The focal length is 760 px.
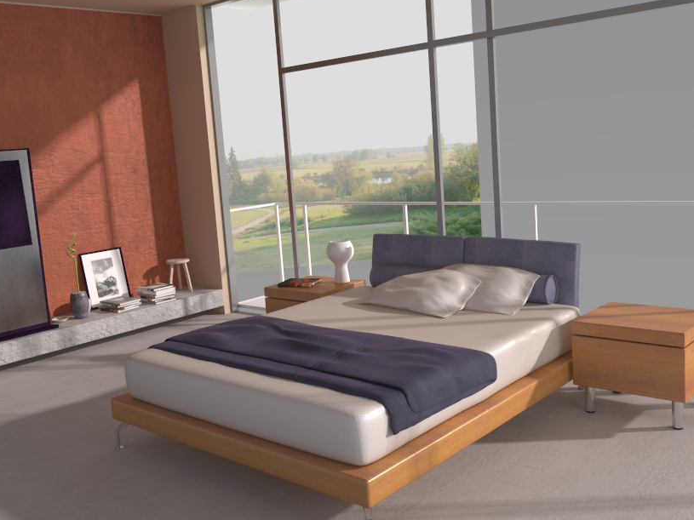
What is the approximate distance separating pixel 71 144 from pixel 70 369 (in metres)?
2.23

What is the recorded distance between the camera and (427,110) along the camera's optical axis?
25140 millimetres

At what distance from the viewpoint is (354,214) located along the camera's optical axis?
2523 cm

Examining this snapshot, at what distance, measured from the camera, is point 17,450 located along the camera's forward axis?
4530 mm

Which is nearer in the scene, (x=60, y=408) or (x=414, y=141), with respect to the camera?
(x=60, y=408)

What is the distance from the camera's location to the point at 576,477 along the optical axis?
3.75 metres

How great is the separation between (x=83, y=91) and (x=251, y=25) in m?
17.6

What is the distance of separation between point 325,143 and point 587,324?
2084 cm

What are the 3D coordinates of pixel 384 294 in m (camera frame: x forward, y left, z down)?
(5.15, -0.25, 0.24)

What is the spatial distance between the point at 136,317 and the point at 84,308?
0.49m

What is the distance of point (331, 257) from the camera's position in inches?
239

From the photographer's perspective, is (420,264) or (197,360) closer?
(197,360)

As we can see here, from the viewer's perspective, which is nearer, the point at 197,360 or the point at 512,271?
the point at 197,360

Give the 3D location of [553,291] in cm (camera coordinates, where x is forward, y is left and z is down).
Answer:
(492, -133, 20)

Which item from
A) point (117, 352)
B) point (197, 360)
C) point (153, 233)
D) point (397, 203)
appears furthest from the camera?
point (153, 233)

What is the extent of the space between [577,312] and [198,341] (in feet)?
7.71

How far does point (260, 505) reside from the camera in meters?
3.66

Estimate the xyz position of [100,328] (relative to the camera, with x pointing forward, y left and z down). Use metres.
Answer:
(6.80, 2.24, 0.63)

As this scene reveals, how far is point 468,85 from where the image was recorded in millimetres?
25272

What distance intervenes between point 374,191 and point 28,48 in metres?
18.9

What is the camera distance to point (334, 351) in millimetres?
3969

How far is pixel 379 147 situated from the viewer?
25060 millimetres

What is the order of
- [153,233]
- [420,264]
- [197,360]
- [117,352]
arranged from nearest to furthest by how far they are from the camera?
[197,360] < [420,264] < [117,352] < [153,233]
